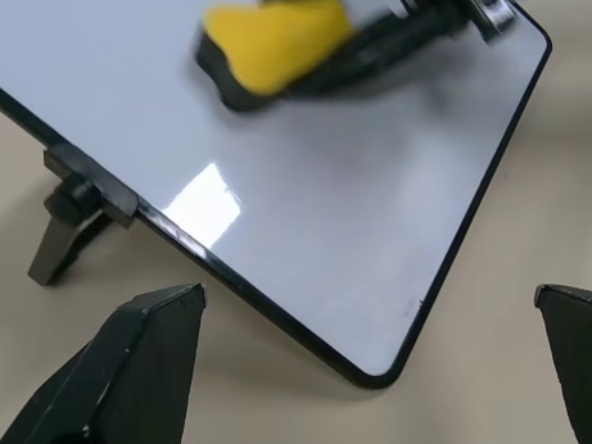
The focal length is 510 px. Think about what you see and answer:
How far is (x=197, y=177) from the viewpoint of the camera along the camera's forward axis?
6.84 inches

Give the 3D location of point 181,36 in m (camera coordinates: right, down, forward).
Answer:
(-0.042, -0.068, 0.194)

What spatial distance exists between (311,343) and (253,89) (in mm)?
94

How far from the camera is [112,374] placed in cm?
6.4

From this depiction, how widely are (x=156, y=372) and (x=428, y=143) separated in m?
0.180

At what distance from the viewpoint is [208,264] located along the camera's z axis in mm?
163

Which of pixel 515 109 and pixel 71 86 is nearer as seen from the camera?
pixel 71 86

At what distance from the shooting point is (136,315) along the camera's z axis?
0.078 m

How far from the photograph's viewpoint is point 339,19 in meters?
0.209

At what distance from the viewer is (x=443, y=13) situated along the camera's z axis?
21.1cm

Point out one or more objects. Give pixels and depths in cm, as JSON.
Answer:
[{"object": "board", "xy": [306, 205], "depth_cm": 18.6}, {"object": "eraser", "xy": [272, 45], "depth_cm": 19.4}]

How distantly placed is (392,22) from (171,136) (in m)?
0.104

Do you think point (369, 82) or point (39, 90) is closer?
point (39, 90)

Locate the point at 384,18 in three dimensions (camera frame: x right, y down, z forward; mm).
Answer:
(37, -84, 214)

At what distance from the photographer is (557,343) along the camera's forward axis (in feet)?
0.300

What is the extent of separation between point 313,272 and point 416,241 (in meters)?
0.050

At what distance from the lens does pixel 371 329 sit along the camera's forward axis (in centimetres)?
17.6
